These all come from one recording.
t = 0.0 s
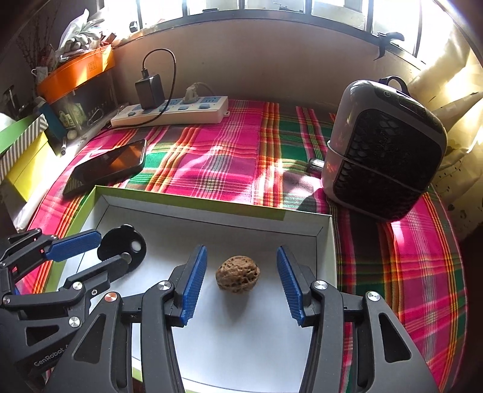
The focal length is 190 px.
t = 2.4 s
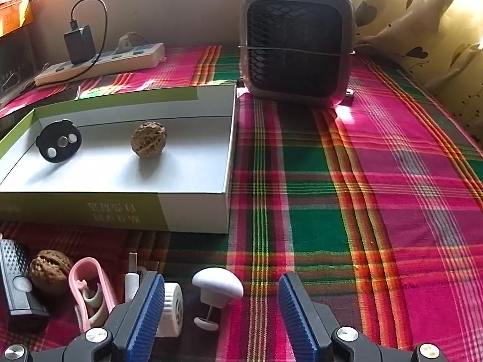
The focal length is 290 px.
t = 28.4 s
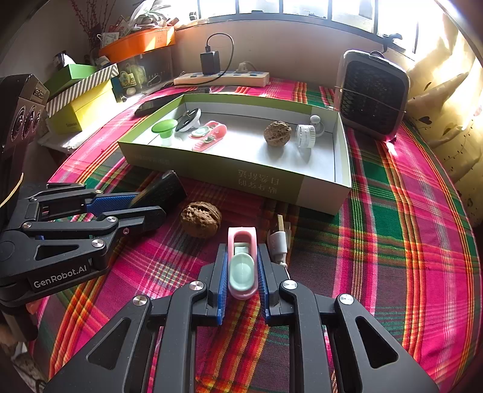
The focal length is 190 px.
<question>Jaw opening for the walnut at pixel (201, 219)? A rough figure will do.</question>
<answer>3 cm</answer>
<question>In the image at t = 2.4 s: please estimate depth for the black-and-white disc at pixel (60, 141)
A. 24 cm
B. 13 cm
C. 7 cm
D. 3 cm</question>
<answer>A</answer>
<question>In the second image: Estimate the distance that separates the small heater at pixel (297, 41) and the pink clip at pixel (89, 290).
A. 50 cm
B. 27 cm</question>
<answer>B</answer>
